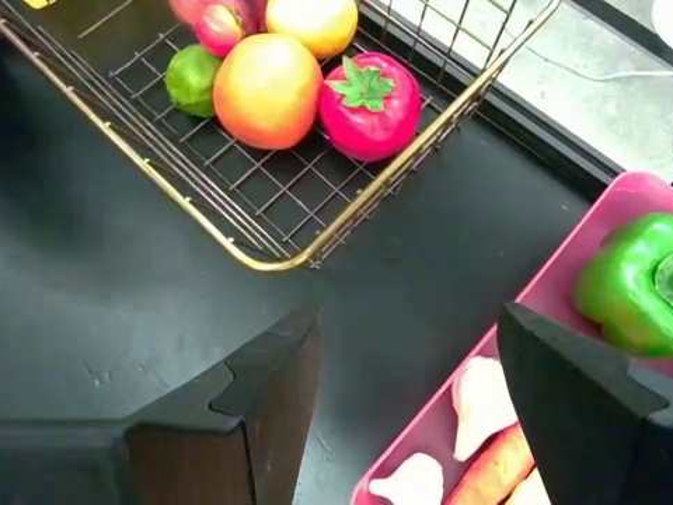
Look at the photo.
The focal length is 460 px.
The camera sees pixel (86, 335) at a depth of 0.32 m.
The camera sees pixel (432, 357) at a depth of 0.30 m.
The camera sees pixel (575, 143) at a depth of 0.31 m.
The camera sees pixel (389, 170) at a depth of 0.20 m.
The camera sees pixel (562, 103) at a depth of 1.30 m.
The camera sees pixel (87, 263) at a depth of 0.33 m.
